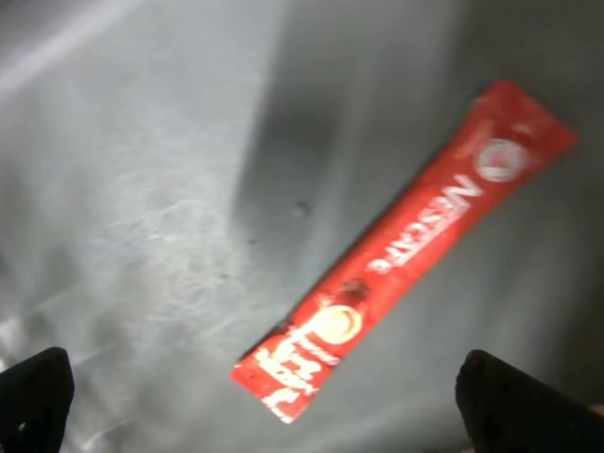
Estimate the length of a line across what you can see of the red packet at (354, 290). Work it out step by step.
Actual size ≈ 16.1 cm
Edges: (251, 393), (541, 106)
Size in pixels = √((541 - 251)² + (393 - 106)²) = 408 px
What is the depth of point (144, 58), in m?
0.154
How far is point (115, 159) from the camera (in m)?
0.165
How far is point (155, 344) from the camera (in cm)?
18.3
